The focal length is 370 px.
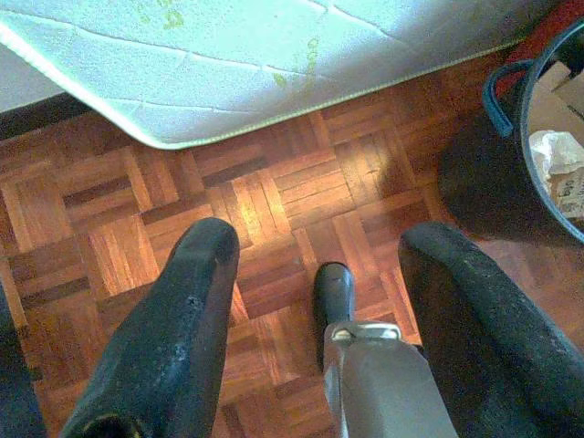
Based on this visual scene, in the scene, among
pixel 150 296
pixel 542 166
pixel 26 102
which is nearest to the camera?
pixel 150 296

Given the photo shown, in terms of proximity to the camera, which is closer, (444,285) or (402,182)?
(444,285)

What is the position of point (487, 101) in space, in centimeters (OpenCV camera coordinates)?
(22.4, -13.8, 41.9)

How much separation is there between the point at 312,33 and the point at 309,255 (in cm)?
37.5

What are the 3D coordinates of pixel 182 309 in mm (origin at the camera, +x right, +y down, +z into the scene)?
(-19, 15, 63)

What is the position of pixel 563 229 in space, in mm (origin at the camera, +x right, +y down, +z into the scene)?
(282, 9, 379)

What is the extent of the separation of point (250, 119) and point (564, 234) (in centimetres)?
46.4

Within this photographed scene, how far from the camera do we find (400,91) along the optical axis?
0.680m

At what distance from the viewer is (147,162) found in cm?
67.2

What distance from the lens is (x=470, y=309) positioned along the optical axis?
0.218ft

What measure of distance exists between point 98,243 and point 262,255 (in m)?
0.301

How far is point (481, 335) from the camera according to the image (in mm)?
63

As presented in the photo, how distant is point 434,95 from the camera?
684 millimetres

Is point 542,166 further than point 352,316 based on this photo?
No

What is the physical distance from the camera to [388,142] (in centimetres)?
67.6

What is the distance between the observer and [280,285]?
2.165 feet

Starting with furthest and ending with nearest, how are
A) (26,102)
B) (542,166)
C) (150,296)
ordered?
(26,102)
(542,166)
(150,296)

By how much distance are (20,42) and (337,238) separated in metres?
0.510

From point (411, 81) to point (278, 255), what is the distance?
16.04 inches

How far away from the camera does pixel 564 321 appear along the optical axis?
2.153ft

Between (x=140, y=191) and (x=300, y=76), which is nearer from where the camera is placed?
(x=300, y=76)

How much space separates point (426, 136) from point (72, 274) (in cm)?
69.6

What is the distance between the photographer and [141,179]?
0.671 m
